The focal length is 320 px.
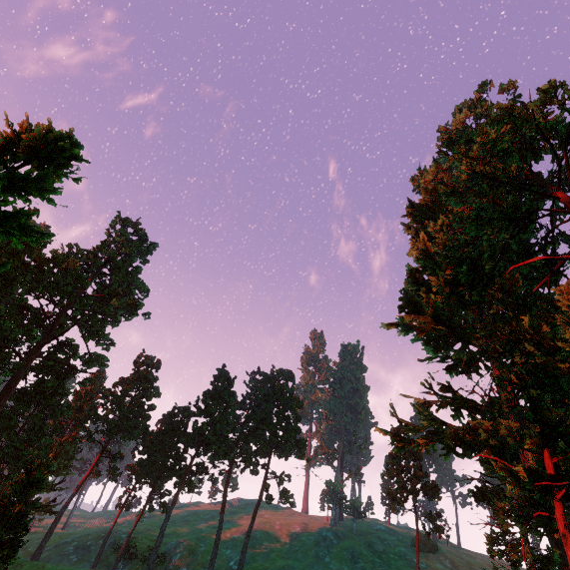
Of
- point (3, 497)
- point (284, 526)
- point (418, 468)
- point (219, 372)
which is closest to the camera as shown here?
point (3, 497)

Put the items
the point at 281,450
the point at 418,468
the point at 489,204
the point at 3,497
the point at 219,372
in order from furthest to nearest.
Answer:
the point at 219,372
the point at 281,450
the point at 418,468
the point at 489,204
the point at 3,497

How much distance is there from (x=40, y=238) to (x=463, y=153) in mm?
38168

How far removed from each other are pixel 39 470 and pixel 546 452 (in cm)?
3647

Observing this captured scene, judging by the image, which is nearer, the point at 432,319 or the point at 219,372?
the point at 432,319

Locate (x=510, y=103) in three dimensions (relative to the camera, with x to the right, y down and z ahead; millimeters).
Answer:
(19095, -15334, 26392)

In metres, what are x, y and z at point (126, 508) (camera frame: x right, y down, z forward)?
(-27.44, 38.84, 56.25)

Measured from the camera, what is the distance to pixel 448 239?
1151 inches

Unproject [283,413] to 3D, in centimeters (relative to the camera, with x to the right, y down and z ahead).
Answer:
(-30, 2462, 6085)

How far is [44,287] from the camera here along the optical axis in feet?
142

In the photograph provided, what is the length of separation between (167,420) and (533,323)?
62.5 metres

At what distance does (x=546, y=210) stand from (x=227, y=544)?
72.9 meters

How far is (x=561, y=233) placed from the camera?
31835 mm

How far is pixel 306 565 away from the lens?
54.7 metres

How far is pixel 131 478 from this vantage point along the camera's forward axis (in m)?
55.3

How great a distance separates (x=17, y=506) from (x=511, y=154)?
152 ft

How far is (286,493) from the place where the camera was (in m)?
57.6

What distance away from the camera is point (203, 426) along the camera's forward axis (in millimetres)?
50922

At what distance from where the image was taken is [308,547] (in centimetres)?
6096

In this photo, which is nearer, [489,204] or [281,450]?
[489,204]

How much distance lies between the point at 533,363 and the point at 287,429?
4763cm

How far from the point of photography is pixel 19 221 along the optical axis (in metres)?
11.3

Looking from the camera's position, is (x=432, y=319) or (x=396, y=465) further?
(x=396, y=465)
